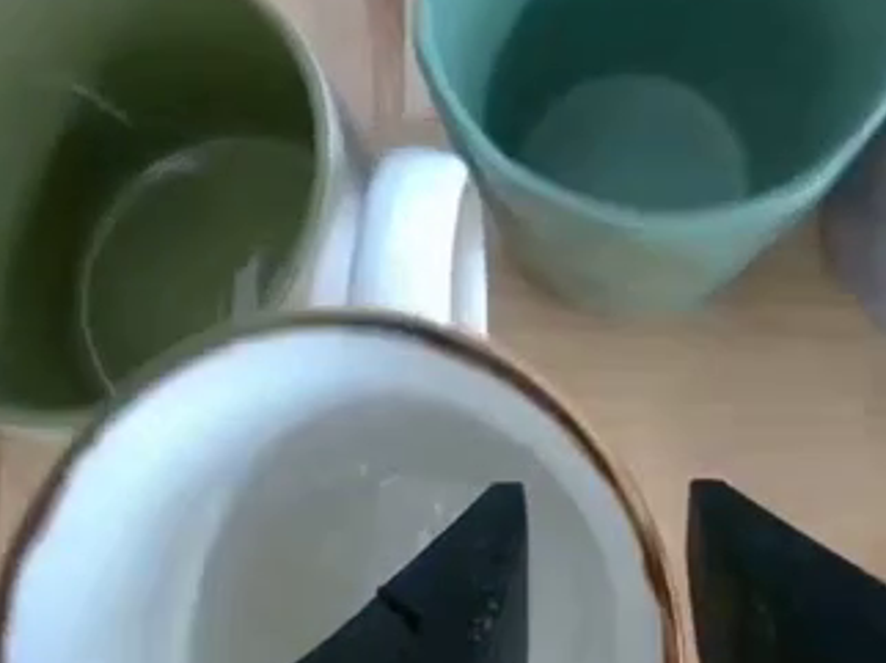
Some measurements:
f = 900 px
- If this photo were flipped top-to-bottom, would the teal mug at (x=664, y=75) appear to the left or right of the olive-green mug at (x=83, y=174)?
1: right 2: left
- 1
- If this photo were rotated 180 degrees, which side of the teal mug at (x=664, y=75) would the olive-green mug at (x=83, y=174) be on: left or right?
1: right 2: left
- 1
